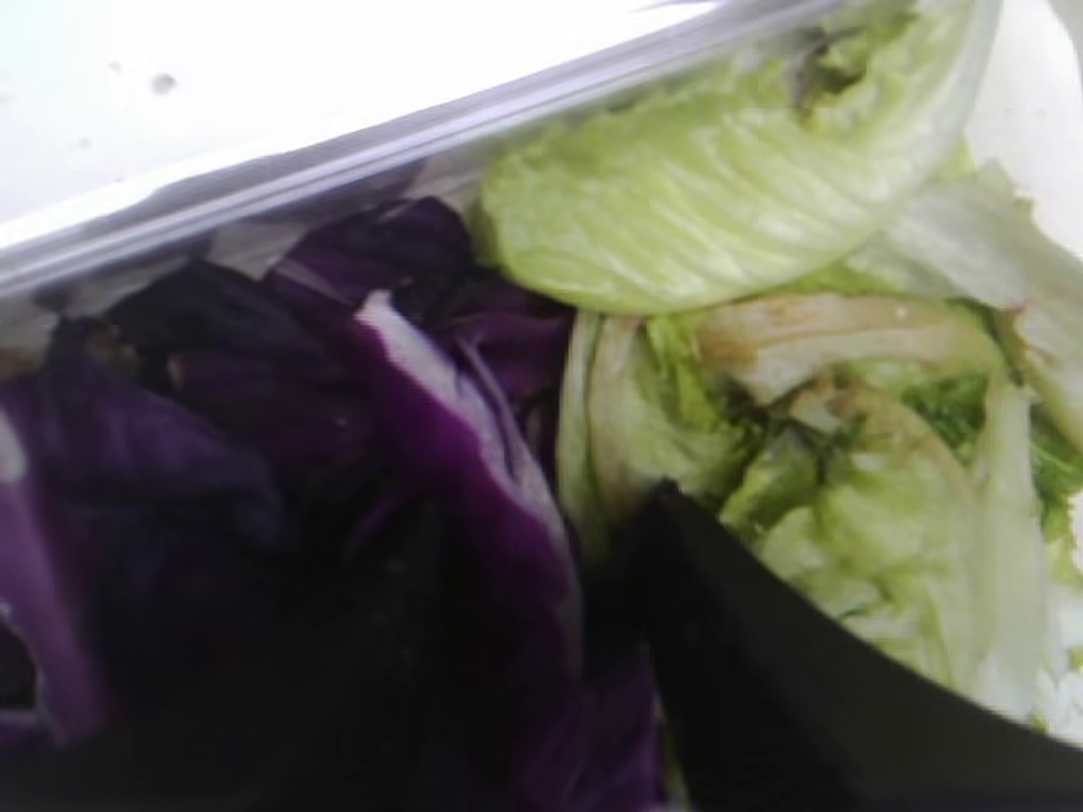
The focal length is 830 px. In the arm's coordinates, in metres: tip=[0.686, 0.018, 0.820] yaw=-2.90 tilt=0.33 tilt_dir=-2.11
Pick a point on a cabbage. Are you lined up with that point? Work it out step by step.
Cabbage: at (440, 440)
Going straight down, the gripper lands at: (549, 558)
Gap right in the image: about -0.016 m
Gap up in the image: about 0.019 m
Image right, in the arm's axes = (cos(yaw), sin(yaw)) = (cos(-2.90), sin(-2.90)) = (-0.971, -0.239)
Image up, in the arm's axes = (-sin(yaw), cos(yaw)) = (0.239, -0.971)
Move = gap right * image right + gap up * image up = -0.016 * (-0.971, -0.239) + 0.019 * (0.239, -0.971) = (0.020, -0.015) m
New position = tip + move = (0.686, 0.018) + (0.020, -0.015) = (0.706, 0.003) m
Distance to move = sqrt(0.020^2 + (-0.015)^2) = 0.025 m
Lined up (within 0.02 m)? 0.025 >= 0.02, so no
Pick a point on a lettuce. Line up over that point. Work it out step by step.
Lettuce: at (728, 222)
Going straight down, the gripper lands at: (549, 558)
Gap right in the image: about 0.024 m
Gap up in the image: about 0.049 m
Image right, in the arm's axes = (cos(yaw), sin(yaw)) = (cos(-2.90), sin(-2.90)) = (-0.971, -0.239)
Image up, in the arm's axes = (-sin(yaw), cos(yaw)) = (0.239, -0.971)
Move = gap right * image right + gap up * image up = 0.024 * (-0.971, -0.239) + 0.049 * (0.239, -0.971) = (-0.012, -0.053) m
New position = tip + move = (0.686, 0.018) + (-0.012, -0.053) = (0.674, -0.035) m
Distance to move = sqrt((-0.012)^2 + (-0.053)^2) = 0.054 m
Already lined up (within 0.02 m)? 0.054 >= 0.02, so no
